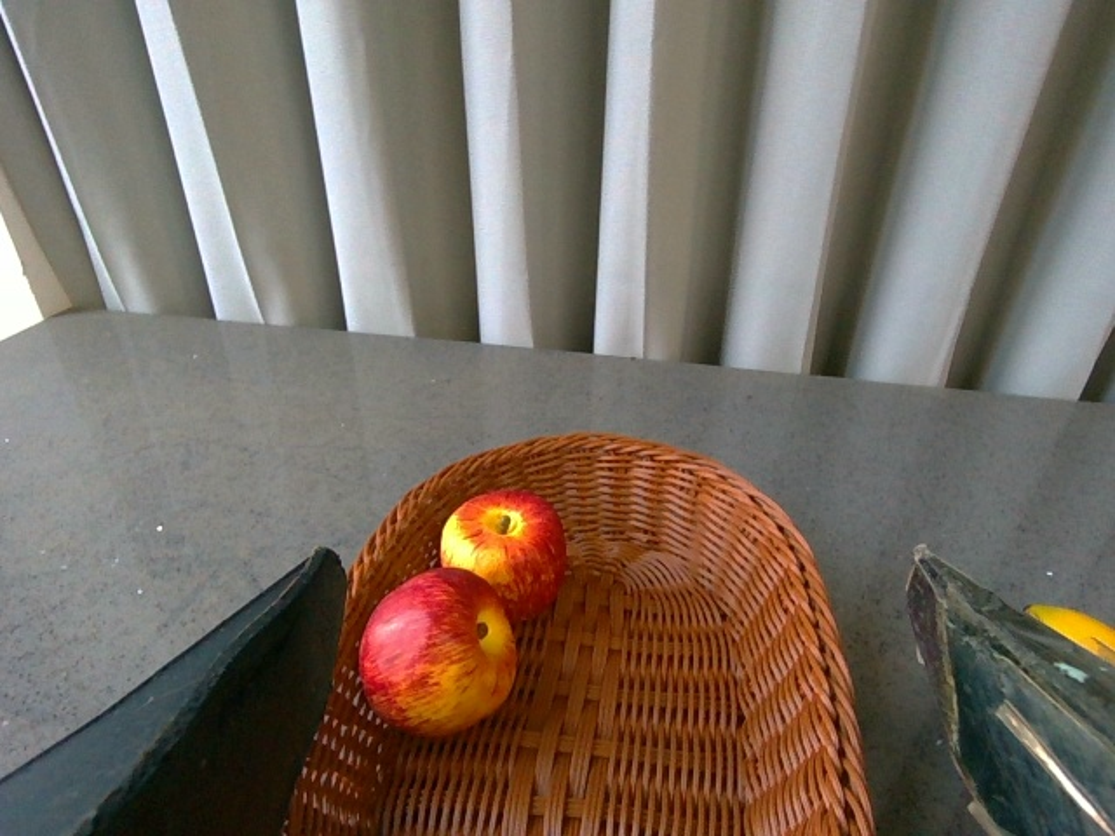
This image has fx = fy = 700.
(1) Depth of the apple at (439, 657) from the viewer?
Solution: 29.0 cm
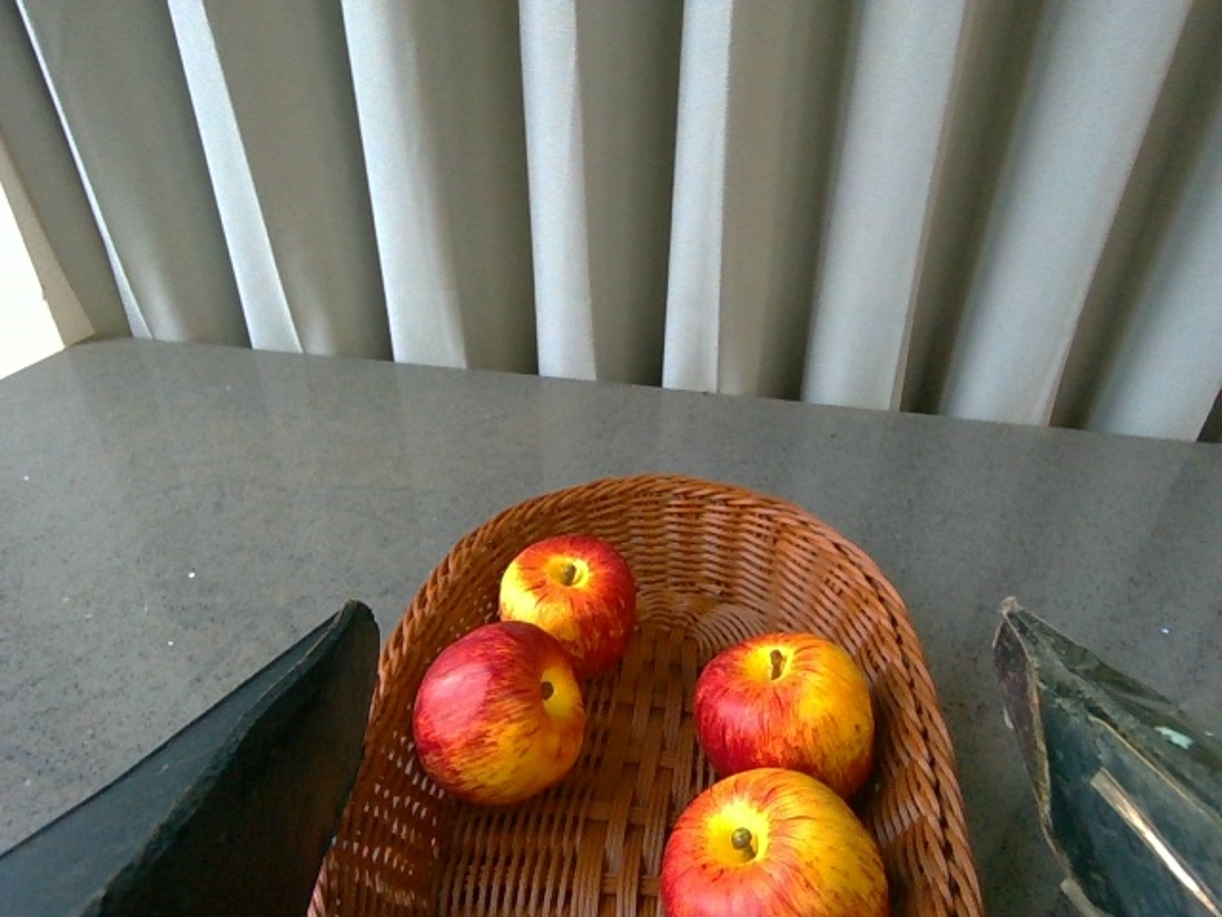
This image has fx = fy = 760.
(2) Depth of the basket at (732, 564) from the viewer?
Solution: 44.4 cm
